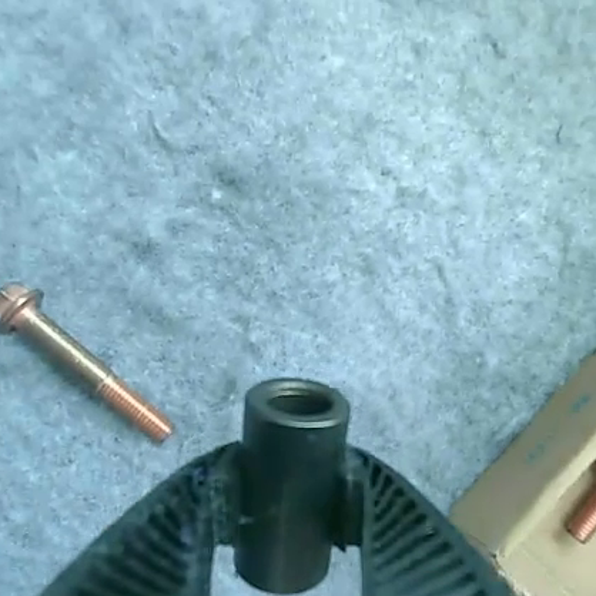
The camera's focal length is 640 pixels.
Measured across, the dark sleeve at (x=293, y=499) comes to 1.9 centimeters.
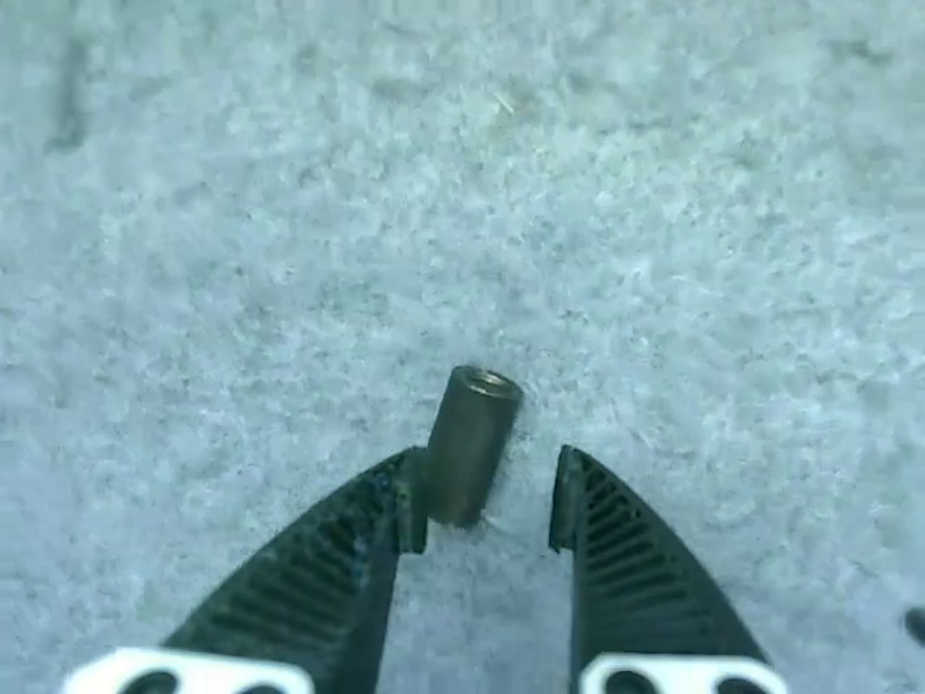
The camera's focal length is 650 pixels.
Measured across, the dark cylindrical metal sleeve at (x=473, y=441) comes to 1.7 centimeters.
